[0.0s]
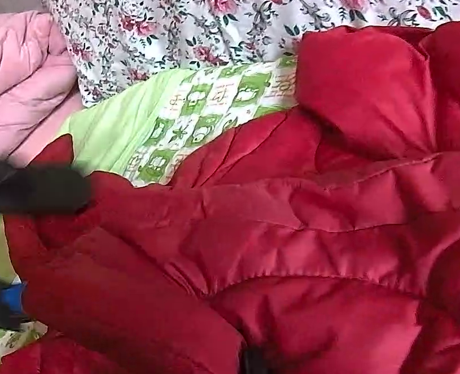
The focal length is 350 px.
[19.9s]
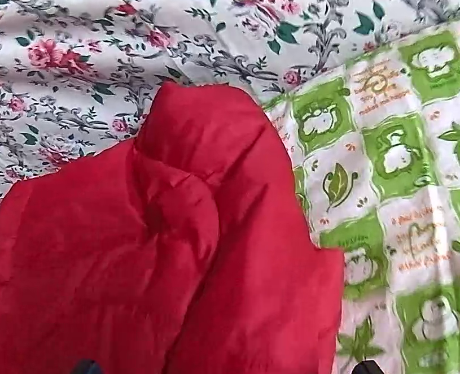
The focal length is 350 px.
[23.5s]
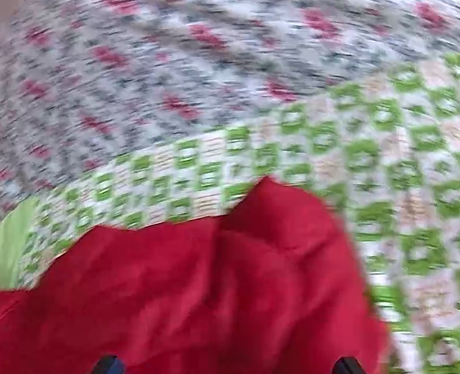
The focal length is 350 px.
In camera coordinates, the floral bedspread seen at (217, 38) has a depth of 0.434 m.
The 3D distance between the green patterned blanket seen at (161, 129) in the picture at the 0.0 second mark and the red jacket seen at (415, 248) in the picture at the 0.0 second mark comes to 0.365 m.
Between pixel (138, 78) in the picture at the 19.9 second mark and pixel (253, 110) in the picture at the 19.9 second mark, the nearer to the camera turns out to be pixel (253, 110) in the picture at the 19.9 second mark.
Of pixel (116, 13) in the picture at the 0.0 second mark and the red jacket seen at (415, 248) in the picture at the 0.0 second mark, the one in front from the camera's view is the red jacket seen at (415, 248) in the picture at the 0.0 second mark.
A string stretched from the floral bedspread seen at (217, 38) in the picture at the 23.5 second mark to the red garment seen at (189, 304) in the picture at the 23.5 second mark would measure 0.354 m.
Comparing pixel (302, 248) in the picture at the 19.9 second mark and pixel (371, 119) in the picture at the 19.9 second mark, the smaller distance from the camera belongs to pixel (302, 248) in the picture at the 19.9 second mark.
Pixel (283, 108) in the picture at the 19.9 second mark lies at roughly 0.237 m from the camera.
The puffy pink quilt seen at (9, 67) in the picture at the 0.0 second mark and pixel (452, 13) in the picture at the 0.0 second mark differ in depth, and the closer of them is pixel (452, 13) in the picture at the 0.0 second mark.
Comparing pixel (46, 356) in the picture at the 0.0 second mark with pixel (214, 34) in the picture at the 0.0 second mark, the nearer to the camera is pixel (46, 356) in the picture at the 0.0 second mark.
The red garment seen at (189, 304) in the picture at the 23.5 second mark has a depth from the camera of 0.207 m.
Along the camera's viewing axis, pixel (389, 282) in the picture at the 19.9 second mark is 0.154 m out.
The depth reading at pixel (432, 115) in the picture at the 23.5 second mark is 0.351 m.
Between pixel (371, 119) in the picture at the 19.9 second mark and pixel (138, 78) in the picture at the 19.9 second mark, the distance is 0.165 m.
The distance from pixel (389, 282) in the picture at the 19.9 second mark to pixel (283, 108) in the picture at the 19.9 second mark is 0.136 m.
